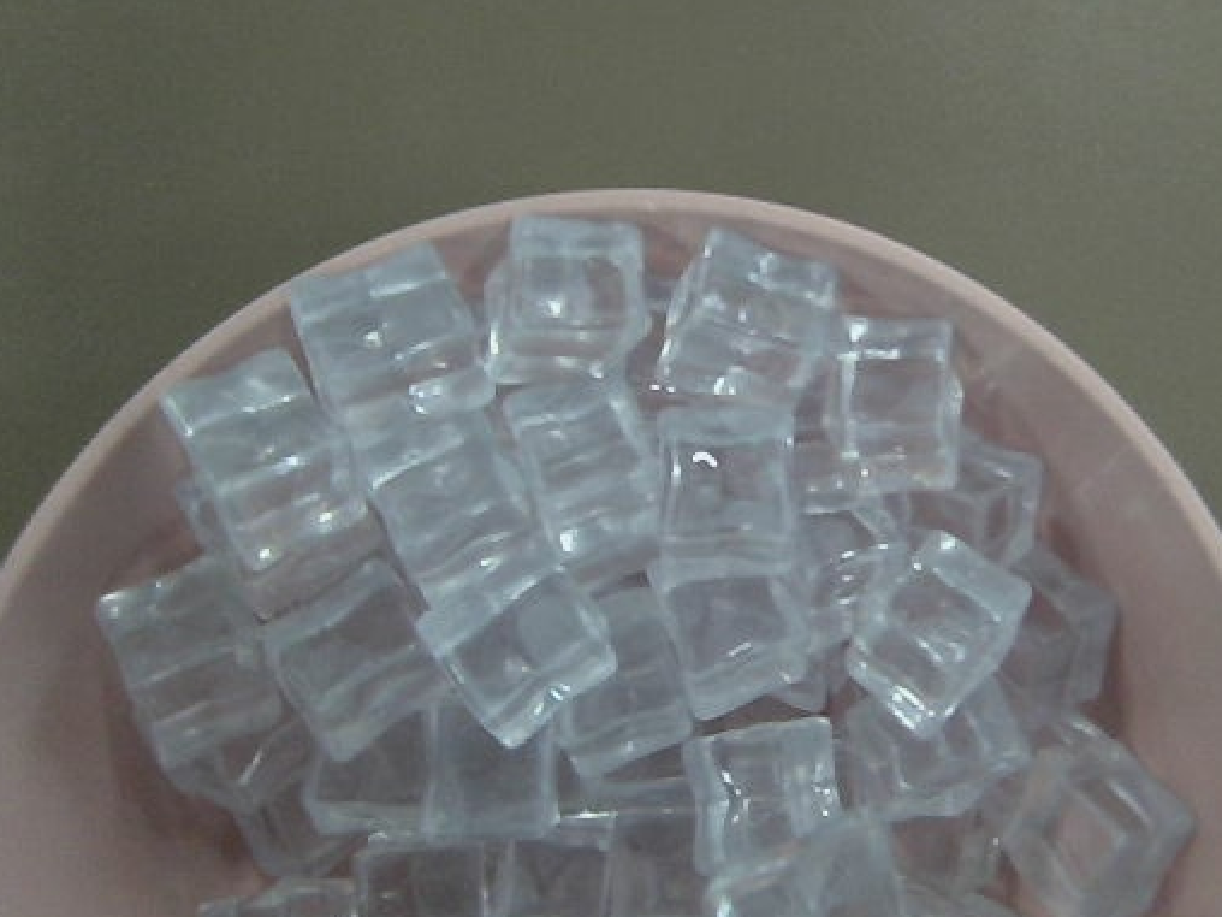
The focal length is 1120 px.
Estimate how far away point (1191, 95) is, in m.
0.299
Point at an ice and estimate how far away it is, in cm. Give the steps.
Pixel: (936, 624)
Edge pixels: (871, 692), (997, 566)
Size in pixels = sqrt((997 - 871)^2 + (692 - 566)^2) = 178 px
Real size ≈ 3.2 cm
Depth = focal length * real size / size in pixels = 1120 * 3.2 / 178 = 20.1 cm
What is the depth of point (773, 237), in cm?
19.2
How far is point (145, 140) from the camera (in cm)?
28.4
